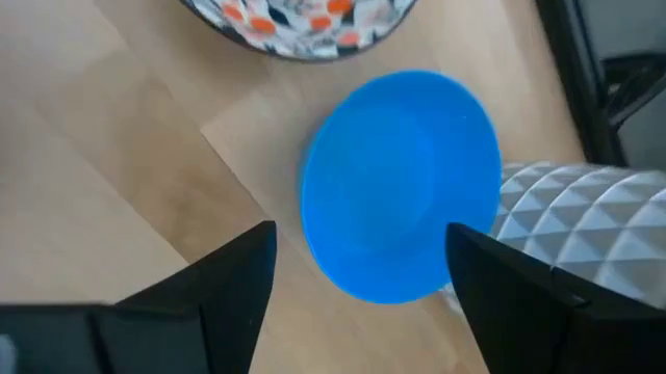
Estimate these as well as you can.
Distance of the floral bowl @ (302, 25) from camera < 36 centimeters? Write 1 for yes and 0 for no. 1
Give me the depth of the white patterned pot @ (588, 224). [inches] About 6.1 inches
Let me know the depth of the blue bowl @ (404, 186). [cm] About 21.2 centimeters
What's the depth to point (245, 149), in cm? About 18.6 centimeters
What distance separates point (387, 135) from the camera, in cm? About 20.3 centimeters
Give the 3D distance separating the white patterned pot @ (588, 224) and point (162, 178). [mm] About 209 millimeters
